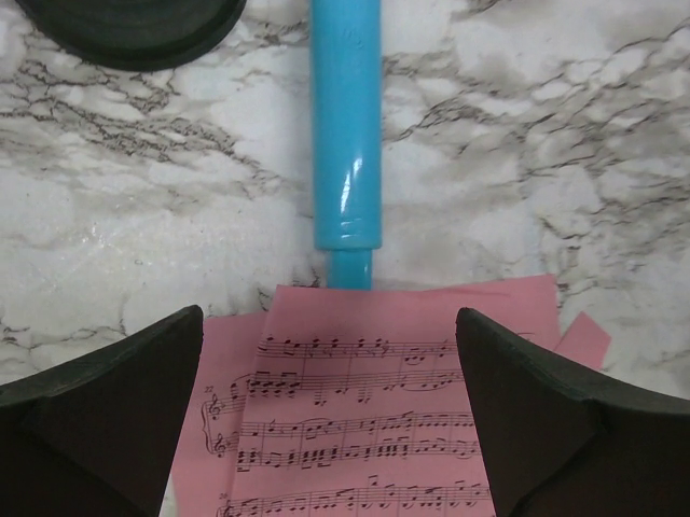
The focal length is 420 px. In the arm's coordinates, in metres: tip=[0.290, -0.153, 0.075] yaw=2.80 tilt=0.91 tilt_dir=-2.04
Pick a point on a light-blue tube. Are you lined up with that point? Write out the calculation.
Light-blue tube: at (346, 26)
Spot straight below the gripper: (319, 308)
Gap right in the picture: about 0.011 m
Gap up in the picture: about 0.123 m
Picture right, in the arm's axes = (cos(yaw), sin(yaw)) = (cos(2.80), sin(2.80)) = (-0.942, 0.335)
Picture up, in the arm's axes = (-sin(yaw), cos(yaw)) = (-0.335, -0.942)
Move = gap right * picture right + gap up * picture up = 0.011 * (-0.942, 0.335) + 0.123 * (-0.335, -0.942) = (-0.052, -0.112) m
New position = tip + move = (0.290, -0.153) + (-0.052, -0.112) = (0.238, -0.265) m
Distance to move = sqrt((-0.052)^2 + (-0.112)^2) = 0.123 m
Lined up (within 0.02 m)? 0.123 >= 0.02, so no
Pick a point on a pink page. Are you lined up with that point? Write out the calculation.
Pink page: at (207, 447)
Spot straight below the gripper: (319, 308)
Gap right in the picture: about -0.050 m
Gap up in the picture: about -0.068 m
Picture right, in the arm's axes = (cos(yaw), sin(yaw)) = (cos(2.80), sin(2.80)) = (-0.942, 0.335)
Picture up, in the arm's axes = (-sin(yaw), cos(yaw)) = (-0.335, -0.942)
Move = gap right * picture right + gap up * picture up = -0.050 * (-0.942, 0.335) + (-0.068) * (-0.335, -0.942) = (0.070, 0.047) m
New position = tip + move = (0.290, -0.153) + (0.070, 0.047) = (0.360, -0.106) m
Distance to move = sqrt(0.070^2 + 0.047^2) = 0.084 m
Lined up (within 0.02 m)? 0.084 >= 0.02, so no
